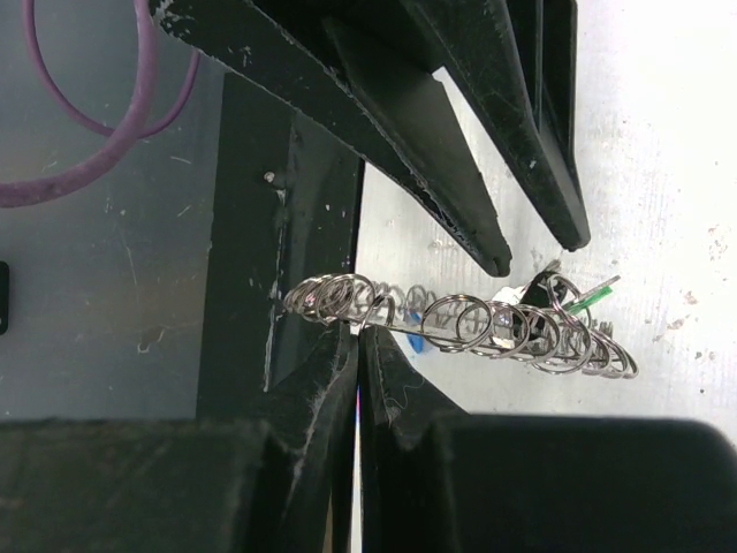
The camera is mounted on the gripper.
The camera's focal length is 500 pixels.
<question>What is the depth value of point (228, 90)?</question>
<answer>419 millimeters</answer>
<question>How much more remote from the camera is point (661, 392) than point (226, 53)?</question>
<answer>172 millimeters</answer>
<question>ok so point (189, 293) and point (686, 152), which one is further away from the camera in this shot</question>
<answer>point (189, 293)</answer>
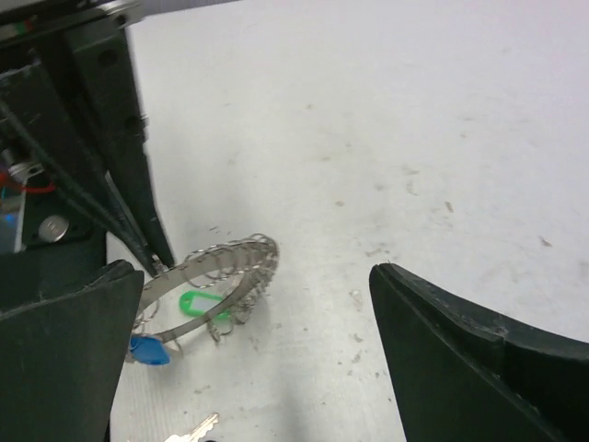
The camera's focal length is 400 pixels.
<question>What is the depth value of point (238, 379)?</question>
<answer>331 millimeters</answer>
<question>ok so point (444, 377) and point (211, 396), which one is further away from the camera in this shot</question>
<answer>point (211, 396)</answer>
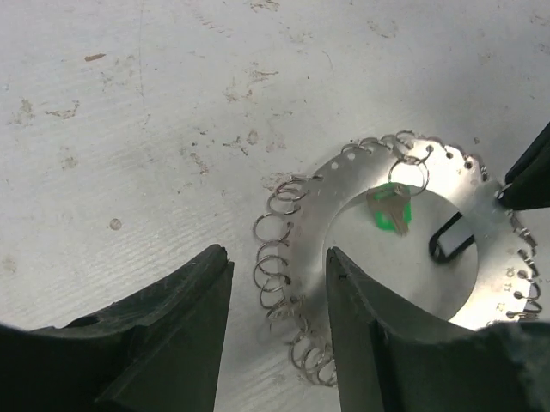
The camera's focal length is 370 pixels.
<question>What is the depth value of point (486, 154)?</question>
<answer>275 millimeters</answer>
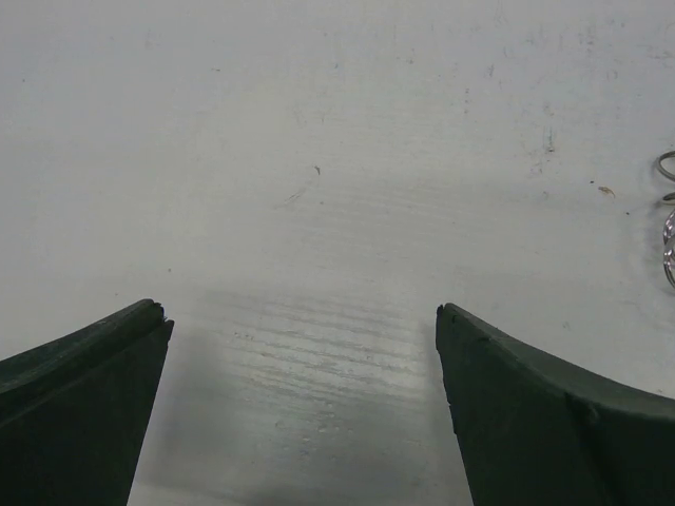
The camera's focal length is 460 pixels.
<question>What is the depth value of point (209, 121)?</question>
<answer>207 millimeters</answer>
